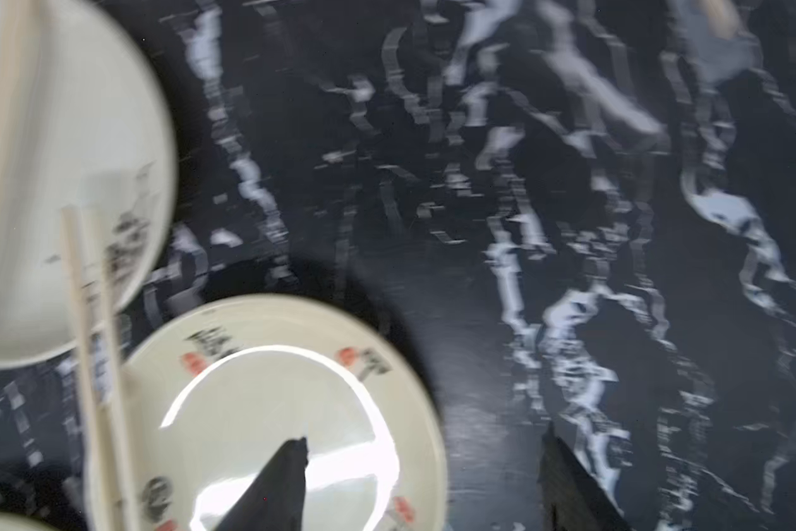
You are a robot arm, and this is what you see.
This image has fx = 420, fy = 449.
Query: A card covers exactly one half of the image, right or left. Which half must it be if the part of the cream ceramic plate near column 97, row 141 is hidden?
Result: left
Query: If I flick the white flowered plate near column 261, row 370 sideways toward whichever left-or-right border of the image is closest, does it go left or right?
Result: left
